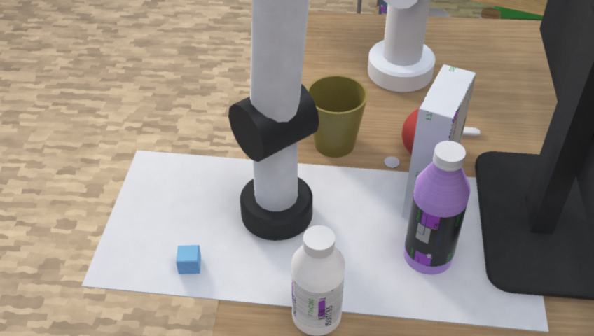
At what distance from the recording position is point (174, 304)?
148.6cm

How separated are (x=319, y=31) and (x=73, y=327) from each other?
816mm

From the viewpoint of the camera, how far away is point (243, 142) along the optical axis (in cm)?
73.3

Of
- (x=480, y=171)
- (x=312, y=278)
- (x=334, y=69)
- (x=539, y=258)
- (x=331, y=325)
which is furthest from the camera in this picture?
(x=334, y=69)

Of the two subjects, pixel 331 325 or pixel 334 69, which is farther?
pixel 334 69

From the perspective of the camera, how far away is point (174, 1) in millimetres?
2343

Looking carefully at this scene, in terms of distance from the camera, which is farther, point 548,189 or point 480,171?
point 480,171

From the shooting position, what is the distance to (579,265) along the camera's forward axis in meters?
0.773

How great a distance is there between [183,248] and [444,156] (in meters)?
0.306

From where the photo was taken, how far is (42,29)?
223.0 cm

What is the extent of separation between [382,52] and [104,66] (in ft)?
4.225

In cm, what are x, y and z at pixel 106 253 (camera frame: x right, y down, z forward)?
(-22.0, 9.8, 80.0)

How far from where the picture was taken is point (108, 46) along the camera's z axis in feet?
7.087

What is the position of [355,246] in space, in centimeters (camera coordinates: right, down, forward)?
(6.8, 9.1, 80.6)

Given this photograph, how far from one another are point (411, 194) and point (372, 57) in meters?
0.286

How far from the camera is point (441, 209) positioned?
0.700 m

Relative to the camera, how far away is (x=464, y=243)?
80.8cm
